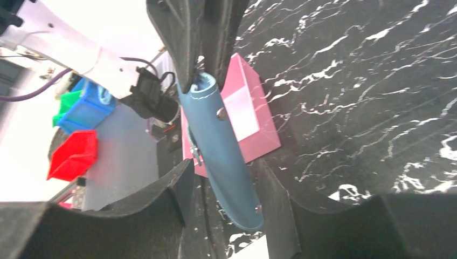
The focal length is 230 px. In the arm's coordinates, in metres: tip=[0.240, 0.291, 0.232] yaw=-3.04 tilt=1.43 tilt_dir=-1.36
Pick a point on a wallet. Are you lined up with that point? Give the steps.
Wallet: pixel (220, 146)
Where the gripper would land if it went straight down: (319, 211)
Error right in the image ≈ 0.017 m, ignoring height (the point only appears left of the landing spot because of the viewpoint)
Error up in the image ≈ -0.003 m
Image right, in the arm's axes = (cos(yaw), sin(yaw)) = (cos(-3.04), sin(-3.04)) = (-0.995, -0.101)
Image up, in the arm's axes = (-sin(yaw), cos(yaw)) = (0.101, -0.995)
Move = error right × image right + error up × image up = 0.017 × (-0.995, -0.101) + (-0.003) × (0.101, -0.995) = (-0.017, 0.001) m
New position = tip + move = (0.240, 0.291) + (-0.017, 0.001) = (0.223, 0.292) m
Distance to move = √((-0.017)² + 0.001²) = 0.017 m
Lined up (within 0.02 m)? 0.017 < 0.02, so yes
